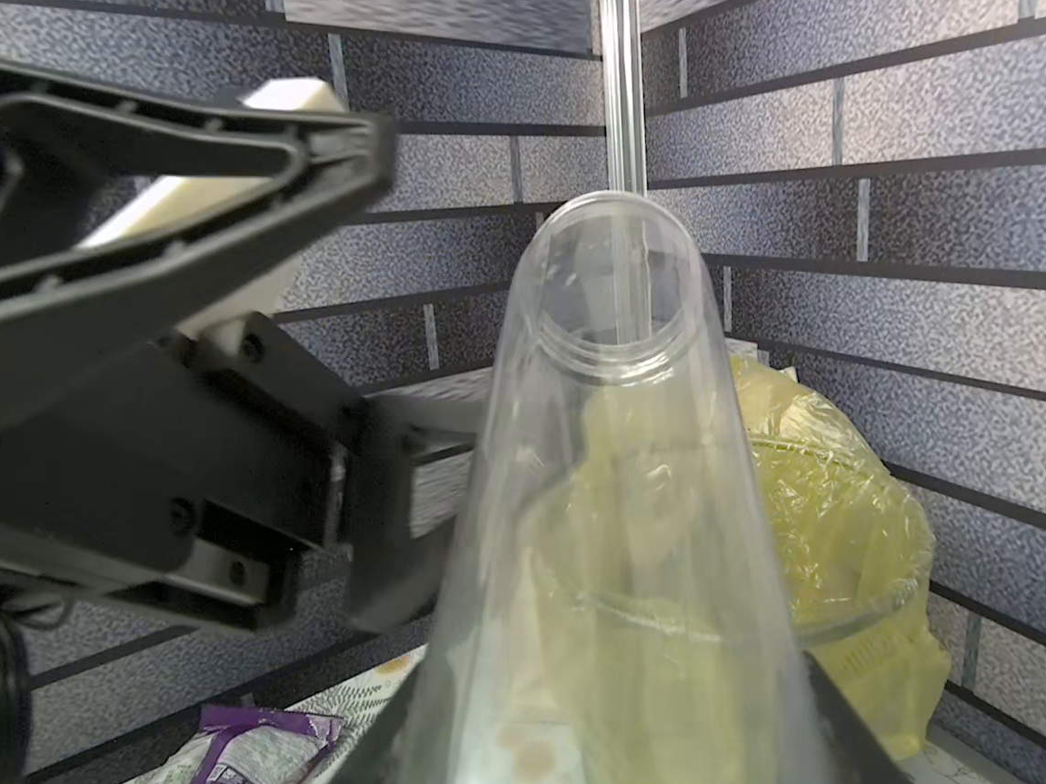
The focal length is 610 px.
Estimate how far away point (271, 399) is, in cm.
15.7
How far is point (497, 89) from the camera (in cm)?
69.5
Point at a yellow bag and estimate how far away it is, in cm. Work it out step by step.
Position in the image: (849, 523)
Edge pixels: (815, 392), (908, 757)
Size in the image = √((908 - 815)² + (757 - 392)²) = 377 px
Physical size ≈ 23.8 cm
Depth = focal length × physical size / size in the image = 610 × 23.8 / 377 = 38.5 cm
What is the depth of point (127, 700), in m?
0.57
